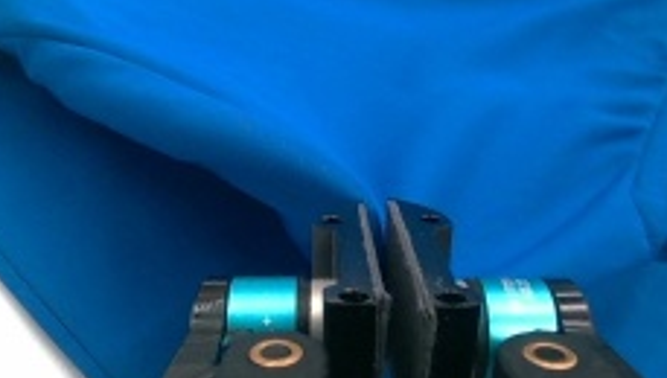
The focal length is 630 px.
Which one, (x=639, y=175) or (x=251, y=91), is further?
(x=639, y=175)

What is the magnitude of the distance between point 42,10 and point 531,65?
14.8cm

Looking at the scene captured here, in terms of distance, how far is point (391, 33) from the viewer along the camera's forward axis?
202mm

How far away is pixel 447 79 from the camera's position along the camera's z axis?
201 millimetres

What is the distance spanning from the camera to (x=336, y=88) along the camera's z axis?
188 mm

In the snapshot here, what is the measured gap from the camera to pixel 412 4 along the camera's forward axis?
210 mm

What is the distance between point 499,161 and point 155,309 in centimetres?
11.0

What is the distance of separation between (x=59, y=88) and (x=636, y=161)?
0.567ft

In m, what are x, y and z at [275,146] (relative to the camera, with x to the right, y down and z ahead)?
(-0.013, -0.009, 0.141)

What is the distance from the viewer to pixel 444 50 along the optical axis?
206mm

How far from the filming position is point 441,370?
0.080 metres

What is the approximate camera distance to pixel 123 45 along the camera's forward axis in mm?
154

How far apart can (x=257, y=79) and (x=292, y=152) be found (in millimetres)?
45

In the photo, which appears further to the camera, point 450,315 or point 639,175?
point 639,175

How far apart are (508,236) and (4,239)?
13.1 cm

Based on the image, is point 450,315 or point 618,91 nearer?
point 450,315

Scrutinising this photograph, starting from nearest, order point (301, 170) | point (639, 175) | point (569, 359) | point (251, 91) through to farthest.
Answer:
point (569, 359) < point (301, 170) < point (251, 91) < point (639, 175)

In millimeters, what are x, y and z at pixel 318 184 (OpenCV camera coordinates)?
(-3, -1, 141)

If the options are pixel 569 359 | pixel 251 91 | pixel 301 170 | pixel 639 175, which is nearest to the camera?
pixel 569 359

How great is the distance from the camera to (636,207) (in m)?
0.196

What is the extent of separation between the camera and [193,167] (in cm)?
16.9

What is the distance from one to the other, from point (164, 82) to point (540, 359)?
105 millimetres

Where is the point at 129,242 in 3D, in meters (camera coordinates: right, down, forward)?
(-0.050, 0.013, 0.153)
